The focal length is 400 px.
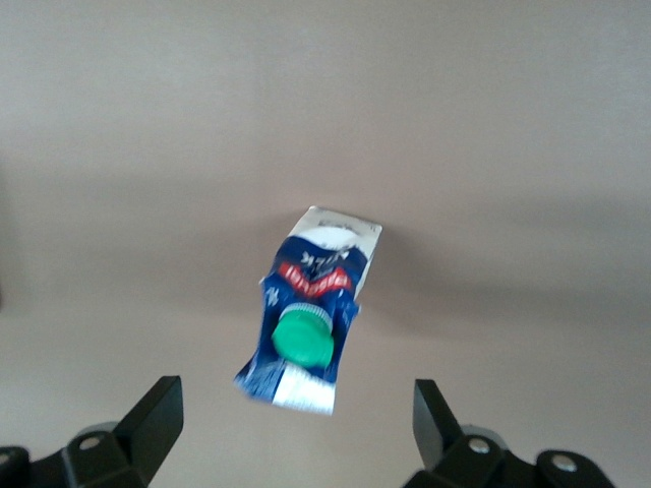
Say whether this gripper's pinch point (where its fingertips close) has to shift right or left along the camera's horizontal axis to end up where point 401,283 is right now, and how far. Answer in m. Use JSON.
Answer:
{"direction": "right", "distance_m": 0.085}

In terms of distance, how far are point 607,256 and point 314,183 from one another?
28.0 centimetres

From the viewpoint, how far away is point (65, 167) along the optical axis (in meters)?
0.426

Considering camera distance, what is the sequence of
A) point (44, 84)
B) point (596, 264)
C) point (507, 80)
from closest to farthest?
point (507, 80)
point (596, 264)
point (44, 84)

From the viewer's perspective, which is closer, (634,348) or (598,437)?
(634,348)

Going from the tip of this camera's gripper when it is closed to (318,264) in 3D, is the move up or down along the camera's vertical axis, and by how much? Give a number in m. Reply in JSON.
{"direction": "up", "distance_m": 0.046}

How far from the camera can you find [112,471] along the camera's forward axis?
95 millimetres

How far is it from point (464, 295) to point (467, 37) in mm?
234

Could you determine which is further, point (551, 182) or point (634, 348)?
point (634, 348)

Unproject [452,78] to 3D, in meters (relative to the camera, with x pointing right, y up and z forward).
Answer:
(0.107, 0.143, 0.336)

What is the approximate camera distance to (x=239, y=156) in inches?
15.31

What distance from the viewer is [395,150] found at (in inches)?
14.26

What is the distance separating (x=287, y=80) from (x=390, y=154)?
116mm

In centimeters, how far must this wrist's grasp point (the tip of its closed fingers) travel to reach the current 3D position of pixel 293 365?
6.7

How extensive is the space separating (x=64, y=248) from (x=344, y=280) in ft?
1.270

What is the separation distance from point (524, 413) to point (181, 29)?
51.9 centimetres

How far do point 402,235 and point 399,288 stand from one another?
5.6 cm

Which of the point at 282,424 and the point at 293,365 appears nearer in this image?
the point at 293,365

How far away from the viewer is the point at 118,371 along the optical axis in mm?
502

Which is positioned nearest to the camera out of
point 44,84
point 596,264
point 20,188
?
point 596,264

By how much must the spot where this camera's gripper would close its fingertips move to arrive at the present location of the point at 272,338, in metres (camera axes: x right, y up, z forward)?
(-0.022, 0.006, 0.066)

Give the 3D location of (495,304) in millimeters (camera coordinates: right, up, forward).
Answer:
(167, -59, 390)

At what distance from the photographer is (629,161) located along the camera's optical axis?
0.332 metres

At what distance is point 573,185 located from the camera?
0.345 meters

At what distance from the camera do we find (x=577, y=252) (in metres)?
0.361

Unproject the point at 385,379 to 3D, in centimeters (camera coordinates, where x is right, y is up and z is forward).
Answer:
(6.3, -14.9, 43.7)

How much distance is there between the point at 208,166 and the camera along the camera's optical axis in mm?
398
